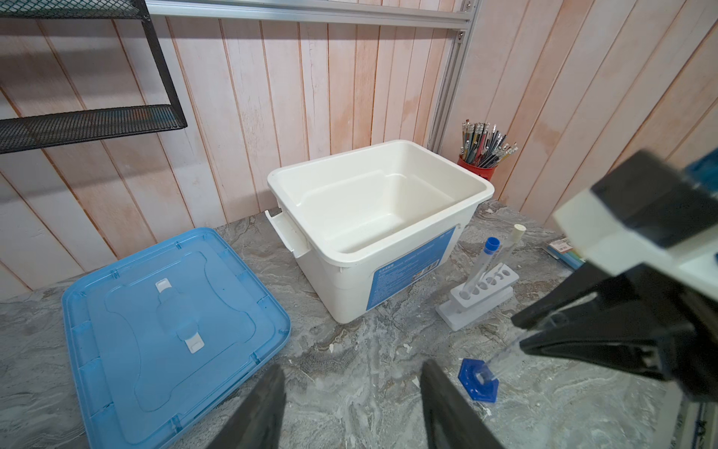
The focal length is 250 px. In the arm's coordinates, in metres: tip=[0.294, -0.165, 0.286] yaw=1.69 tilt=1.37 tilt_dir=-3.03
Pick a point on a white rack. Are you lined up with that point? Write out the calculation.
White rack: at (482, 290)
Going straight down, the gripper lands: below the image
Gap right in the image: about 0.228 m
Gap up in the image: about 0.230 m
Image right, in the arm's axes = (cos(yaw), sin(yaw)) = (cos(1.69), sin(1.69)) = (-0.119, 0.993)
Image up, in the arm's axes = (-sin(yaw), cos(yaw)) = (-0.993, -0.119)
Move = gap right * image right + gap up * image up = 0.228 * (-0.119, 0.993) + 0.230 * (-0.993, -0.119) = (-0.256, 0.199) m
Goal = tip + move = (0.294, -0.165) + (-0.256, 0.199) = (0.038, 0.034) m
Distance to move = sqrt((-0.256)^2 + 0.199^2) = 0.324 m
Lined up (within 0.02 m)? 0.324 >= 0.02, so no
